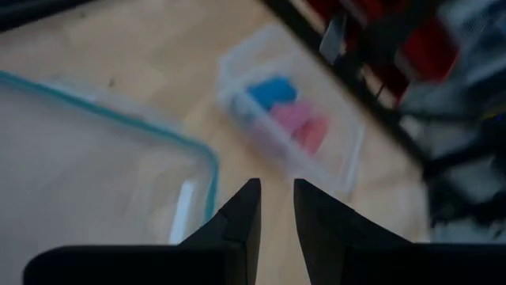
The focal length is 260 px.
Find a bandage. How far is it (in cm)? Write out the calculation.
Pixel: (272, 90)
Edge pixels: (267, 78), (276, 103)
Apparent size = √((276 - 267)² + (103 - 78)²) = 27 px
Actual size ≈ 4.0 cm
Distance = focal length × actual size / apparent size = 260 × 4.0 / 27 = 38.5 cm
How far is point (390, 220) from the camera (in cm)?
49.4
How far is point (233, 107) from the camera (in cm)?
36.5
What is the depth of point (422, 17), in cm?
46.6
